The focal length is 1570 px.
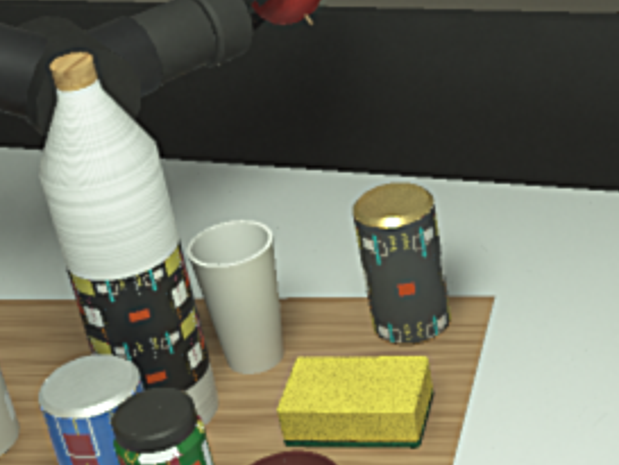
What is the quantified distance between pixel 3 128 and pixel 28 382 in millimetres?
649

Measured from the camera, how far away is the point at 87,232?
1.138 m

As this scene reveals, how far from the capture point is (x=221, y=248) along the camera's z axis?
129.4 centimetres

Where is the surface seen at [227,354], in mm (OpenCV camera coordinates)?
(-67, 101, 1294)

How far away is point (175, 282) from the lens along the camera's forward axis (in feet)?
3.885

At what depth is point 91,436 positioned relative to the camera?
3.636 feet

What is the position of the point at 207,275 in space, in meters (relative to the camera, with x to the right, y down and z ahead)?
(-0.081, 0.034, 1.242)

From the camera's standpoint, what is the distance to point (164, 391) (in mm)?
1083

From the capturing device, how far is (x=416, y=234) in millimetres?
1237

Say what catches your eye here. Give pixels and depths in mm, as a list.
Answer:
- sponge (357, 402): 1175 mm
- can (402, 264): 1246 mm

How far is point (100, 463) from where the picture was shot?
3.677ft

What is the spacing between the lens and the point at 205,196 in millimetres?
1575
